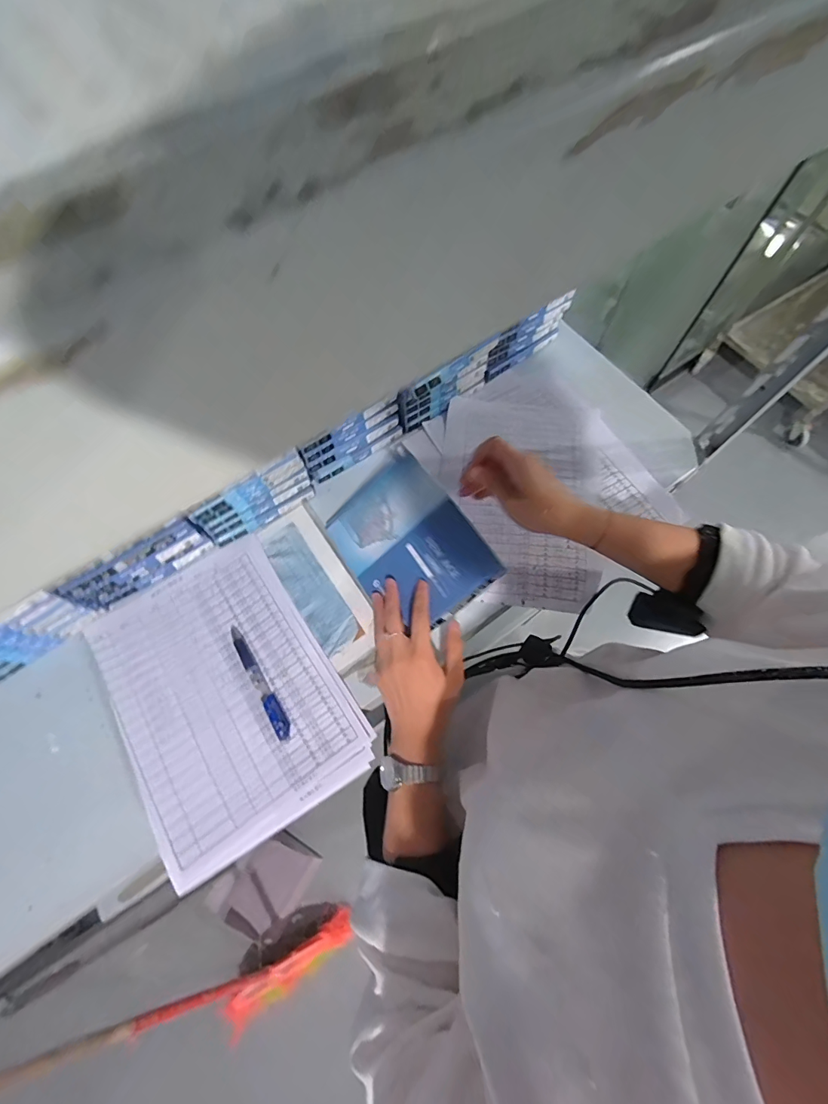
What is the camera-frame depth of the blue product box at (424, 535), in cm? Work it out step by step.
Edges: (360, 486), (459, 610)
Actual size across the view ≈ 18.1 cm
Apparent size = √((459 - 360)² + (610 - 486)²) = 159 px
Focal length ≈ 430 px
Distance = focal length · actual size / apparent size = 430 · 18.1 / 159 = 48.9 cm
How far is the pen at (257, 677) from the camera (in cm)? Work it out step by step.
Edges: (232, 627), (288, 739)
Actual size across the view ≈ 13.8 cm
Apparent size = √((288 - 232)² + (739 - 627)²) = 125 px
Distance = focal length · actual size / apparent size = 430 · 13.8 / 125 = 47.5 cm
